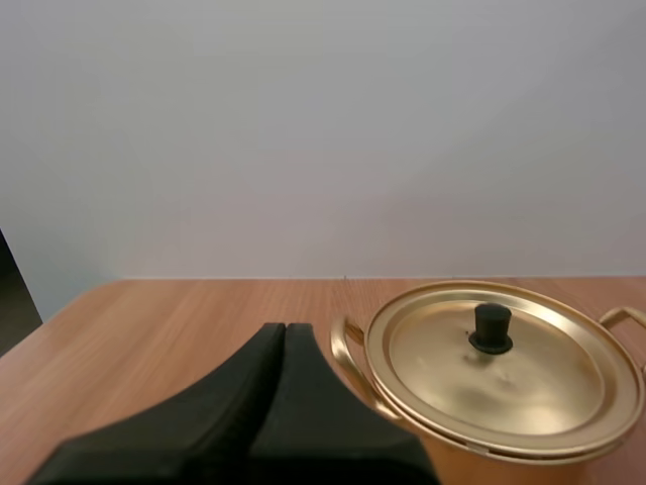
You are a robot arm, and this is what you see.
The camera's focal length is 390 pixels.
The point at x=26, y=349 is 0.0cm above the table.
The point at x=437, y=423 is 7.1cm above the table.
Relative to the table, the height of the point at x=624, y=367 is 7.3cm.
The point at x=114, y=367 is 0.0cm above the table.
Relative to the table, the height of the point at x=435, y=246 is 4.3cm.
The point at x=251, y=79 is 24.4cm above the table.
